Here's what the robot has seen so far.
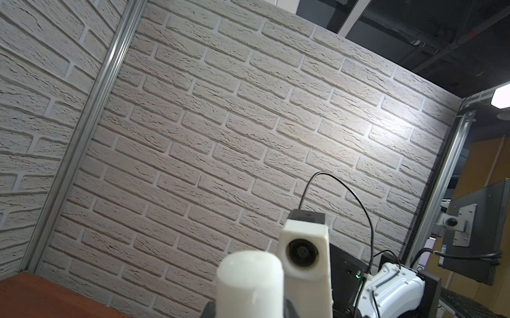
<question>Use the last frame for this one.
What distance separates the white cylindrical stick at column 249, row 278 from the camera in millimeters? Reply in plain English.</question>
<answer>Along the camera's viewing axis, the white cylindrical stick at column 249, row 278 is 69mm out.</answer>
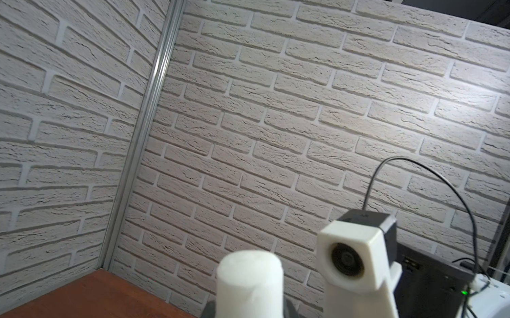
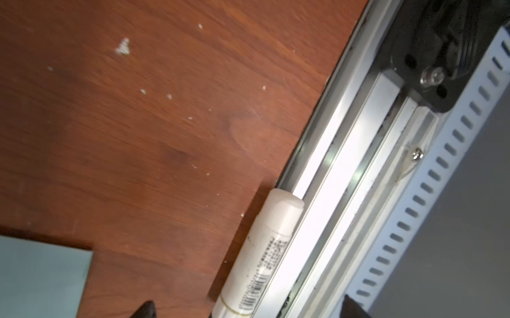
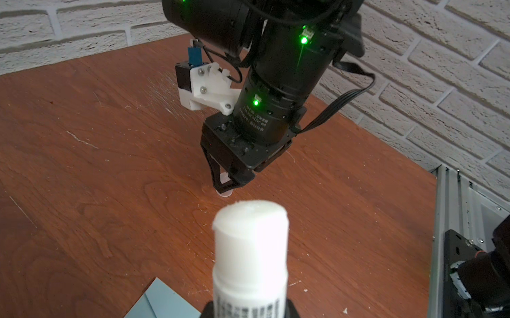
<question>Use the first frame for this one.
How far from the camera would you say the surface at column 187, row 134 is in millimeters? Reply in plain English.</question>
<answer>The z-distance from the camera to the surface at column 187, row 134 is 683mm.</answer>
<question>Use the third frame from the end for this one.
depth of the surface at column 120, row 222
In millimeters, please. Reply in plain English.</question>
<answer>Along the camera's viewing axis, the surface at column 120, row 222 is 728mm out.</answer>
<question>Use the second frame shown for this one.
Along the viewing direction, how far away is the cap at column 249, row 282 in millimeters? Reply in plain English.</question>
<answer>The cap at column 249, row 282 sits 68mm from the camera.</answer>
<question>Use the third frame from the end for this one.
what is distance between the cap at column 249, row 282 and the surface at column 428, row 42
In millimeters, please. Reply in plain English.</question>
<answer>The segment joining the cap at column 249, row 282 and the surface at column 428, row 42 has a length of 760mm.</answer>
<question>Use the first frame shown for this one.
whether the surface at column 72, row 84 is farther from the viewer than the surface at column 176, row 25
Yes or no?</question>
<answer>no</answer>
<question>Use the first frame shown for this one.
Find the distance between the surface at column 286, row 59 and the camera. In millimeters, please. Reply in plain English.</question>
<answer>The surface at column 286, row 59 has a depth from the camera of 708mm.</answer>
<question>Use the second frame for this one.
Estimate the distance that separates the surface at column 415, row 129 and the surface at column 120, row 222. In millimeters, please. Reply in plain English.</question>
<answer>In the real scene, the surface at column 415, row 129 and the surface at column 120, row 222 are separated by 902mm, point to point.</answer>
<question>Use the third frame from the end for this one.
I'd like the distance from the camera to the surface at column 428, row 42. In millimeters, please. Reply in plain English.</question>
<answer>Along the camera's viewing axis, the surface at column 428, row 42 is 610mm out.</answer>
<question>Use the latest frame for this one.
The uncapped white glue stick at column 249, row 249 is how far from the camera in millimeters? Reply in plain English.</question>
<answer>The camera's distance to the uncapped white glue stick at column 249, row 249 comes out to 59mm.</answer>
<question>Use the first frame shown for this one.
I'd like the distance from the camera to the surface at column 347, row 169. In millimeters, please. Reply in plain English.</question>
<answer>The range from the camera to the surface at column 347, row 169 is 699mm.</answer>
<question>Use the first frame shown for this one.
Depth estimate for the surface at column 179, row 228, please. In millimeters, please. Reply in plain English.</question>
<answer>Relative to the camera, the surface at column 179, row 228 sits at a depth of 662mm.</answer>
